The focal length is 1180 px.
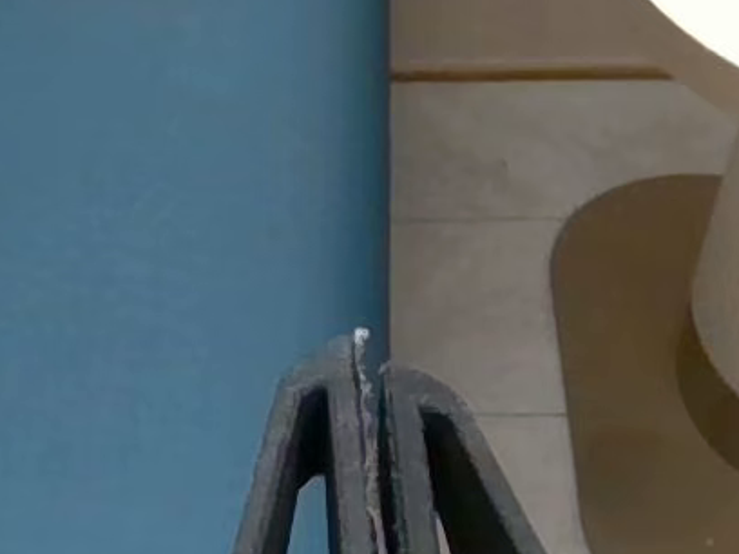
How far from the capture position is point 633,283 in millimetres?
1448

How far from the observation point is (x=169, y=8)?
98.8 centimetres

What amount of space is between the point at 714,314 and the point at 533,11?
2.118ft

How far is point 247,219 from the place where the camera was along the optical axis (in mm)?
789

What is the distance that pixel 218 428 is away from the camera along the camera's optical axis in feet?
2.158

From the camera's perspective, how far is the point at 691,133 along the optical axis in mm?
1668

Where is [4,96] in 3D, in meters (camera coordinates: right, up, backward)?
(-0.279, 0.136, -0.900)

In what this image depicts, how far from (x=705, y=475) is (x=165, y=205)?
69.6 centimetres

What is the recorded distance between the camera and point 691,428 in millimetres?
1284

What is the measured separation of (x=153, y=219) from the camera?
0.787 m

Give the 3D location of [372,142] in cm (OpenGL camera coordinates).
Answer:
(-0.1, 9.4, -87.1)

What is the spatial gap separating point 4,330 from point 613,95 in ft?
3.938

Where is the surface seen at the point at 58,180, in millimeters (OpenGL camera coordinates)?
(-218, 67, -821)

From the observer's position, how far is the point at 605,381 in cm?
133.3

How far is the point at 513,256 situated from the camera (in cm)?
149.0

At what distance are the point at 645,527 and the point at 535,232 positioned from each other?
1.494ft

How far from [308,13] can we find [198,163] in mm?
209

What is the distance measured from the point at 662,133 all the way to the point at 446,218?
0.340m
